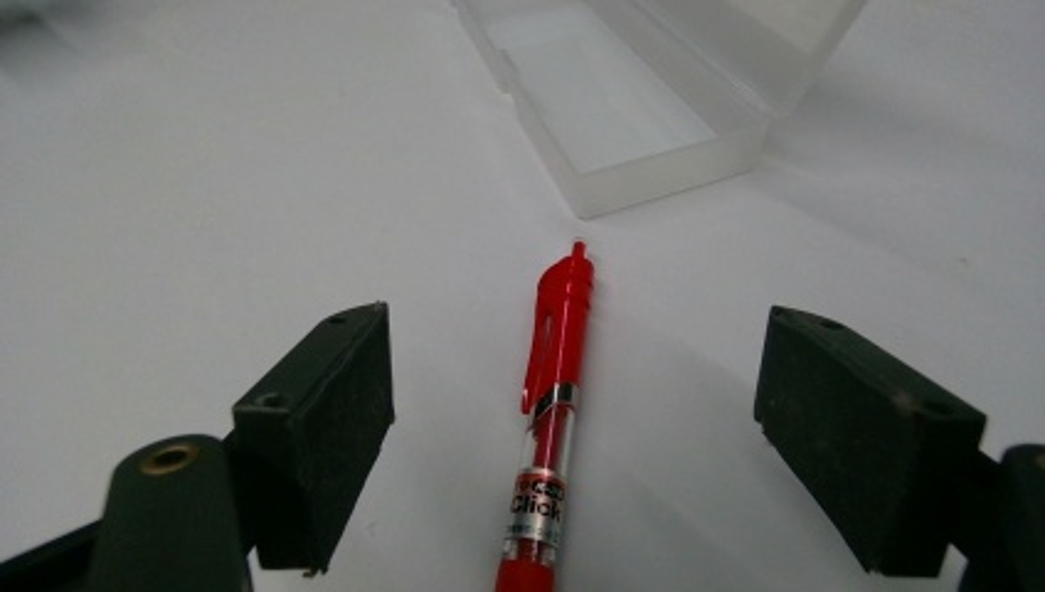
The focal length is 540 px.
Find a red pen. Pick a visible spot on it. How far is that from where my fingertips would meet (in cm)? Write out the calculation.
Where the fingertips would meet: pixel (564, 327), depth ≈ 11.2 cm
Red pen: pixel (563, 287), depth ≈ 15.5 cm
Forward = object depth - fingertip depth = 15.5 - 11.2 = 4.3 cm
Right of the fingertips ≈ 0.3 cm
Down from the fingertips ≈ -0.9 cm
Straight-line distance = √(forward² + right² + down²) = √(4.3² + 0.3² + (-0.9)²) = 4.4 cm
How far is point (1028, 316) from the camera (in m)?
0.147
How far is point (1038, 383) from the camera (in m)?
0.135
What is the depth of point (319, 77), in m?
0.271
